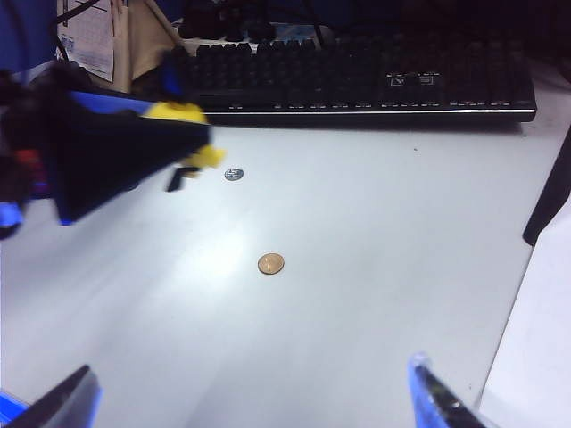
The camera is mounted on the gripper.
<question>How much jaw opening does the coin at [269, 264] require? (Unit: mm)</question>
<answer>That'd be about 20 millimetres.</answer>
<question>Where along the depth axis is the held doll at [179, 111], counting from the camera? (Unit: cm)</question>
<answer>Roughly 21.7 centimetres from the viewpoint.</answer>
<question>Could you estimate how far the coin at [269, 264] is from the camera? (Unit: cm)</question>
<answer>Around 30.6 centimetres.</answer>
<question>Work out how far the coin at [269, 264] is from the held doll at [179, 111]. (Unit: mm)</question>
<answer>Somewhere around 136 millimetres.</answer>
